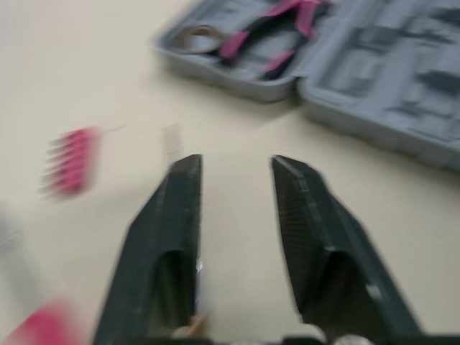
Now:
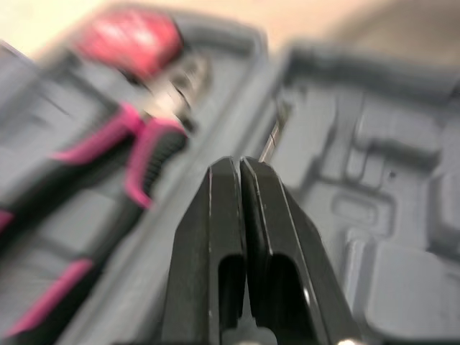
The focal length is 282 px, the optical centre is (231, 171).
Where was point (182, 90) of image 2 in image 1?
out of view
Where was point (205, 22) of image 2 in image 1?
out of view
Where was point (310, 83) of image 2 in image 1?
out of view
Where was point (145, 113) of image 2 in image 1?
out of view
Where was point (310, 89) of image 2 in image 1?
out of view
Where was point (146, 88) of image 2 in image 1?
out of view
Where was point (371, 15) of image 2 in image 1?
out of view
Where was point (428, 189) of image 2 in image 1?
out of view
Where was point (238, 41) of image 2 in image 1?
out of view
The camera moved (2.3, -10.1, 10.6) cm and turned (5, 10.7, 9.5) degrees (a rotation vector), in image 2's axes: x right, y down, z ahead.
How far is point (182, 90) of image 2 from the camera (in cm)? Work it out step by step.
Same point in image 1: out of view, so can't triangulate
Estimated depth: about 15.2 cm
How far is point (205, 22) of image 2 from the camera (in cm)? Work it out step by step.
Same point in image 1: out of view, so can't triangulate
Estimated depth: about 18.5 cm
